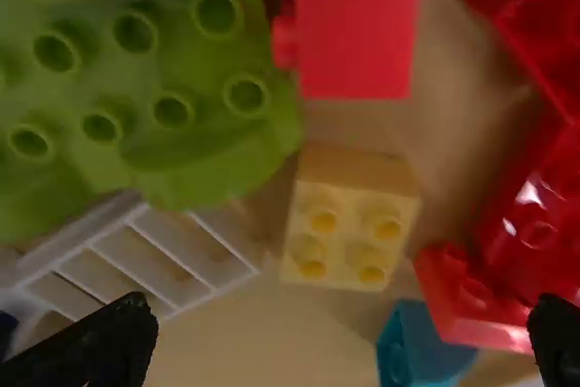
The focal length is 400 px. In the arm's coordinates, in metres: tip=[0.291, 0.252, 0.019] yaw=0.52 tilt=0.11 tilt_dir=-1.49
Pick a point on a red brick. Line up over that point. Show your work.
Red brick: at (355, 12)
Going straight down, the gripper lands at: (342, 261)
Offset right in the picture ≈ 0.002 m
Offset up in the picture ≈ 0.067 m
Picture right, in the arm's axes = (cos(yaw), sin(yaw)) = (cos(0.52), sin(0.52)) = (0.868, 0.497)
Picture up, in the arm's axes = (-sin(yaw), cos(yaw)) = (-0.497, 0.868)
Move = offset right × picture right + offset up × picture up = 0.002 × (0.868, 0.497) + 0.067 × (-0.497, 0.868) = (-0.032, 0.059) m
New position = tip + move = (0.291, 0.252) + (-0.032, 0.059) = (0.259, 0.311) m
Length of the move = √((-0.032)² + 0.059²) = 0.067 m
Lined up before moving (within 0.02 m)? 0.067 ≥ 0.02, so no
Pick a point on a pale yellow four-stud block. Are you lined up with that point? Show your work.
Pale yellow four-stud block: at (351, 217)
Going straight down, the gripper lands at: (342, 261)
Offset right in the picture ≈ 0.003 m
Offset up in the picture ≈ 0.015 m
Picture right, in the arm's axes = (cos(yaw), sin(yaw)) = (cos(0.52), sin(0.52)) = (0.868, 0.497)
Picture up, in the arm's axes = (-sin(yaw), cos(yaw)) = (-0.497, 0.868)
Move = offset right × picture right + offset up × picture up = 0.003 × (0.868, 0.497) + 0.015 × (-0.497, 0.868) = (-0.005, 0.015) m
New position = tip + move = (0.291, 0.252) + (-0.005, 0.015) = (0.286, 0.267) m
Length of the move = √((-0.005)² + 0.015²) = 0.016 m
Lined up (within 0.02 m)? 0.016 < 0.02, so yes
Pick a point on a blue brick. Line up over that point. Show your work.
Blue brick: at (415, 368)
Going straight down, the gripper lands at: (342, 261)
Offset right in the picture ≈ 0.025 m
Offset up in the picture ≈ -0.048 m
Picture right, in the arm's axes = (cos(yaw), sin(yaw)) = (cos(0.52), sin(0.52)) = (0.868, 0.497)
Picture up, in the arm's axes = (-sin(yaw), cos(yaw)) = (-0.497, 0.868)
Move = offset right × picture right + offset up × picture up = 0.025 × (0.868, 0.497) + (-0.048) × (-0.497, 0.868) = (0.046, -0.029) m
New position = tip + move = (0.291, 0.252) + (0.046, -0.029) = (0.337, 0.223) m
Length of the move = √(0.046² + (-0.029)²) = 0.054 m
Lined up before moving (within 0.02 m)? 0.054 ≥ 0.02, so no
